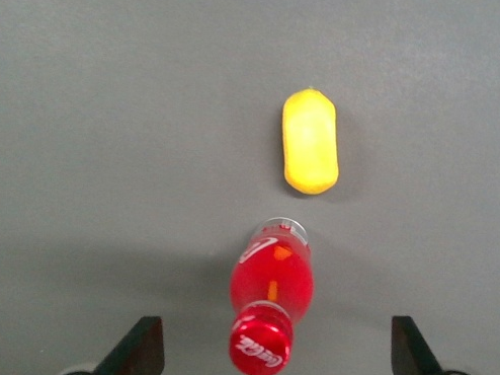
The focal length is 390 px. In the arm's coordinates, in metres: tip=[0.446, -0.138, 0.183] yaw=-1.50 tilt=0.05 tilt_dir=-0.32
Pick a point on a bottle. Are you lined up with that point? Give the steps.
Bottle: at (270, 285)
Where the gripper would land: (275, 301)
Gap right in the picture ≈ -0.004 m
Gap up in the picture ≈ -0.001 m
Picture right, in the arm's axes = (cos(yaw), sin(yaw)) = (cos(-1.50), sin(-1.50)) = (0.071, -0.997)
Picture up, in the arm's axes = (-sin(yaw), cos(yaw)) = (0.997, 0.071)
Move = gap right × picture right + gap up × picture up = -0.004 × (0.071, -0.997) + (-0.001) × (0.997, 0.071) = (-0.001, 0.004) m
Target = tip + move = (0.446, -0.138) + (-0.001, 0.004) = (0.445, -0.134) m
Length of the move = √((-0.001)² + 0.004²) = 0.004 m
Lined up (within 0.02 m)? 0.004 < 0.02, so yes
